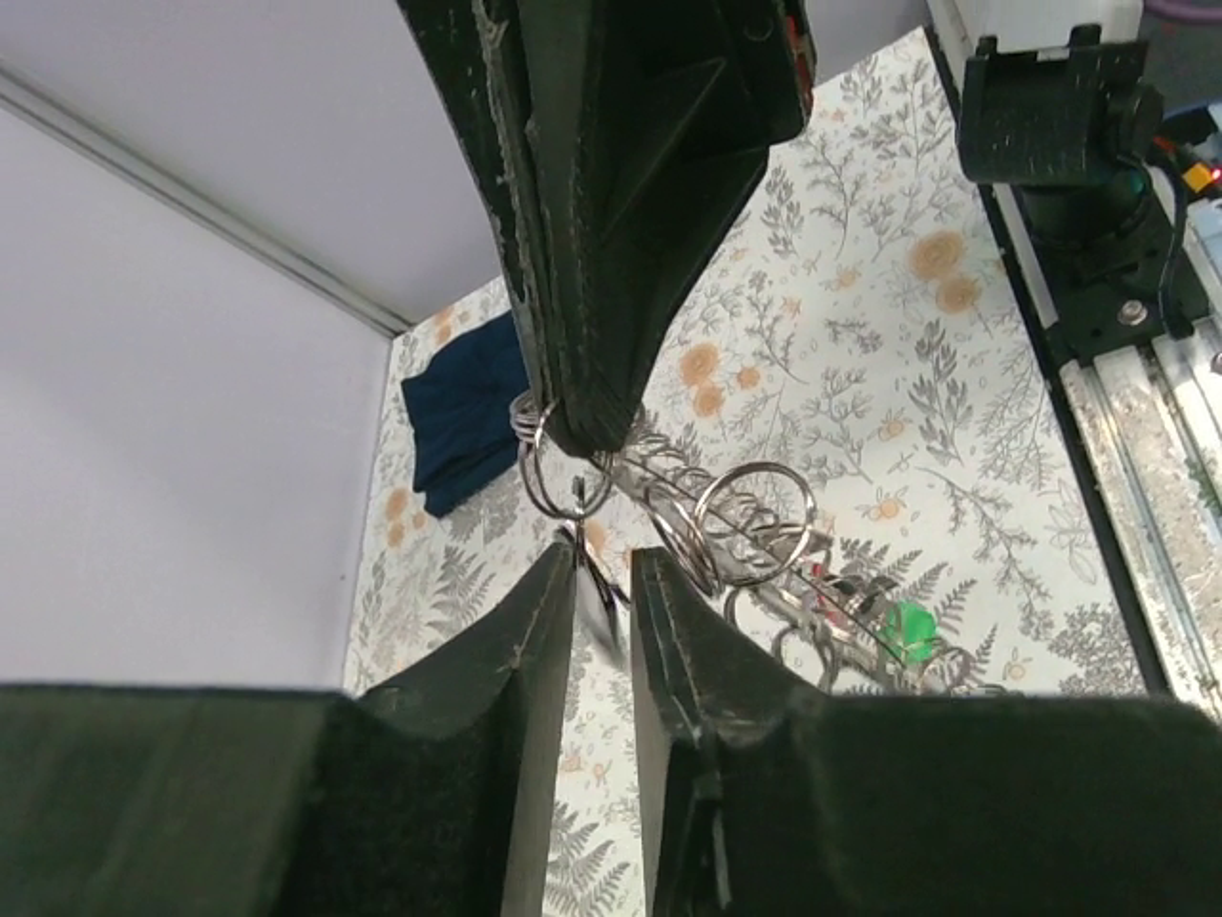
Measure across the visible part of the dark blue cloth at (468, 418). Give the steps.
Physical size ≈ 17.2 cm
Edge pixels: (459, 336), (477, 492)
Apparent size = √((477 − 459)² + (492 − 336)²) = 157 px
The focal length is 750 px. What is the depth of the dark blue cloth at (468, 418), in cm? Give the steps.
Distance from the camera = focal length × physical size ÷ apparent size = 750 × 17.2 ÷ 157 = 82.2 cm
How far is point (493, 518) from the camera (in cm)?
73.3
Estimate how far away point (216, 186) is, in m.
0.825
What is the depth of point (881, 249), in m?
0.569
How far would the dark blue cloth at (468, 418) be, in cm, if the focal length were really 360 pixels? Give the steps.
Distance from the camera = focal length × physical size ÷ apparent size = 360 × 17.2 ÷ 157 = 39.4 cm
